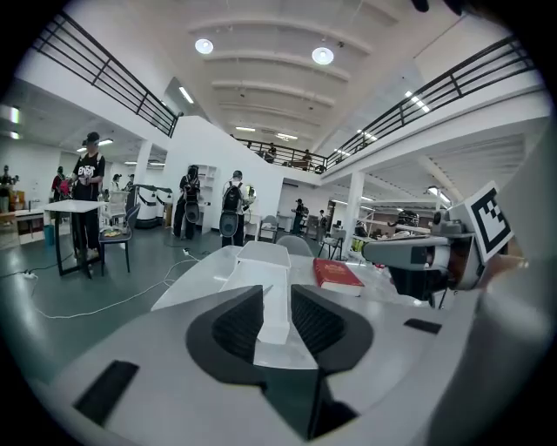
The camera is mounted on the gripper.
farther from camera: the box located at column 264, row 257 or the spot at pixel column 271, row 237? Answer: The spot at pixel column 271, row 237.
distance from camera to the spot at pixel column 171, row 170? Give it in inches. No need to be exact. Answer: 119 inches.
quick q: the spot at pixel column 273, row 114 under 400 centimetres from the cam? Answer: No.
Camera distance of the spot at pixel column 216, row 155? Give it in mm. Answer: 3228 millimetres.
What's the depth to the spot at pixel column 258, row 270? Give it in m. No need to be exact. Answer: 0.45 metres.
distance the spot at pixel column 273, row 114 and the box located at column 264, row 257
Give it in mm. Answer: 6932 millimetres.
